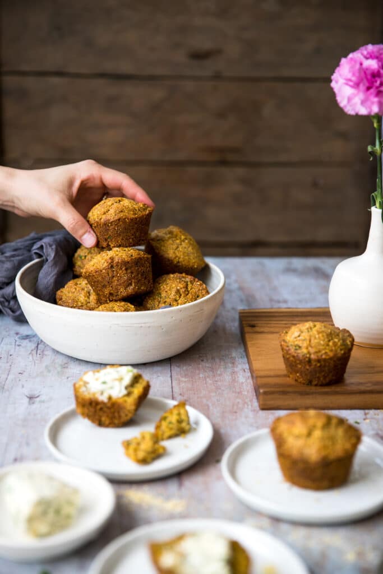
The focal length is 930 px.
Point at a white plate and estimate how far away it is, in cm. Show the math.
Pixel: (110, 449)
Opposite edges: (46, 443), (210, 441)
Size in pixels = sqrt((210 - 46)^2 + (443 - 441)^2) = 164 px
Physical size ≈ 15.6 cm
Depth = focal length * physical size / size in pixels = 930 * 15.6 / 164 = 88.5 cm
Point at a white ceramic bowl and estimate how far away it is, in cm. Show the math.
Pixel: (120, 327)
Opposite edges: (29, 323), (208, 325)
Size in pixels = sqrt((208 - 29)^2 + (325 - 323)^2) = 179 px
Physical size ≈ 19.9 cm
Depth = focal length * physical size / size in pixels = 930 * 19.9 / 179 = 103.4 cm
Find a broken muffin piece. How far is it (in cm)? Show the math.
Pixel: (143, 448)
Opposite edges: (123, 449), (164, 447)
Size in pixels = sqrt((164 - 123)^2 + (449 - 447)^2) = 41 px
Physical size ≈ 3.8 cm
Depth = focal length * physical size / size in pixels = 930 * 3.8 / 41 = 86.2 cm
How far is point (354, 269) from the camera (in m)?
1.090
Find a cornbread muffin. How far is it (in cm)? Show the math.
Pixel: (315, 448)
Opposite edges: (271, 426), (351, 465)
Size in pixels = sqrt((351 - 271)^2 + (465 - 426)^2) = 89 px
Physical size ≈ 7.8 cm
Depth = focal length * physical size / size in pixels = 930 * 7.8 / 89 = 81.5 cm
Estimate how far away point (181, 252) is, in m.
1.156
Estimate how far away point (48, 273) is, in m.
1.148
